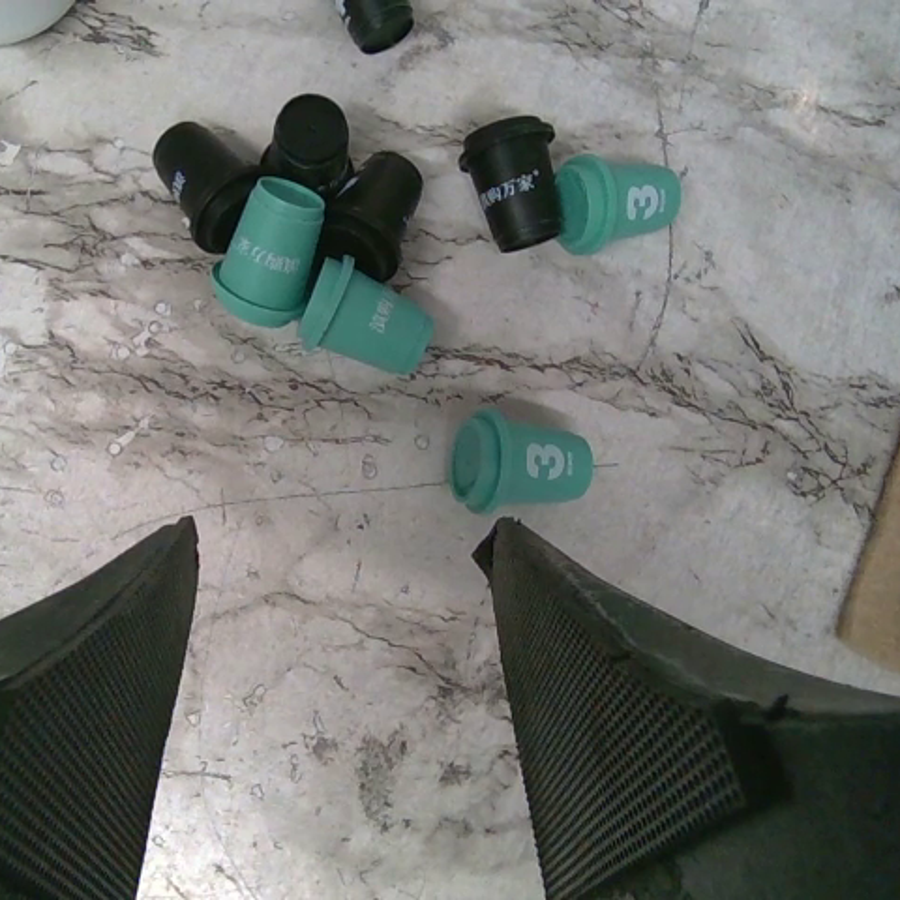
the black tapered plastic coffee capsule at [507, 154] left/right from fingers: right: 6 cm
the teal tapered plastic coffee capsule at [507, 460] left/right from fingers: right: 6 cm
